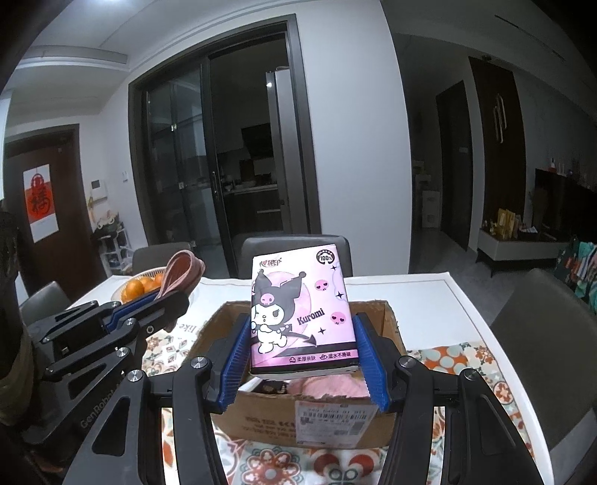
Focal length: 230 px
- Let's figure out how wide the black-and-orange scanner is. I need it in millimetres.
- The camera can't see the black-and-orange scanner from here.
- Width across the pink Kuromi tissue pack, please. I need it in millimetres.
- Around 50 millimetres.
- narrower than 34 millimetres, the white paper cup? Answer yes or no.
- The camera can't see the white paper cup from here.
